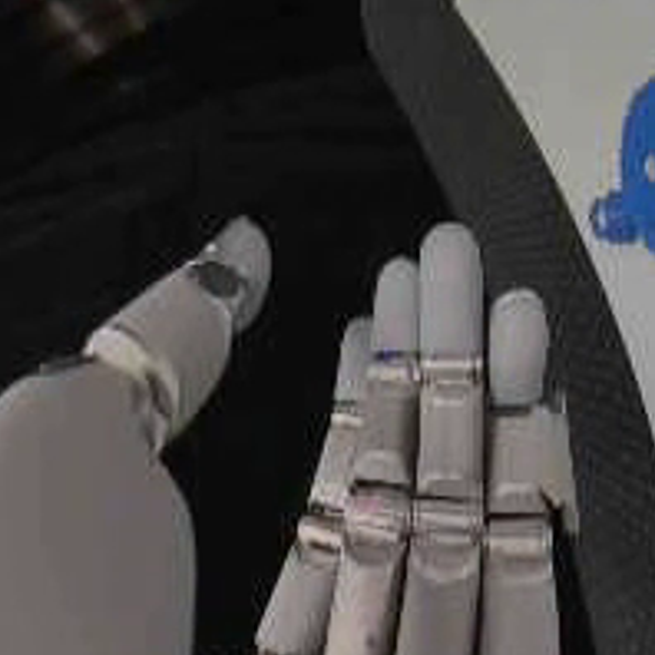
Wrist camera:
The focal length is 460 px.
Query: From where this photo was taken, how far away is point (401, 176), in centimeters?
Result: Its depth is about 102.4 centimeters.
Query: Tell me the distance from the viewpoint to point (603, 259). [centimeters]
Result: Looks like 22.1 centimeters.
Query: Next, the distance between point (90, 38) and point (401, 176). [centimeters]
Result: Around 88.1 centimeters, point to point.
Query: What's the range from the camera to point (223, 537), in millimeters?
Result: 622 millimeters, roughly.
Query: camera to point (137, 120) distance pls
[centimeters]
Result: 122.4 centimeters from the camera.
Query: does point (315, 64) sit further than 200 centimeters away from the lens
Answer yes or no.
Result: No
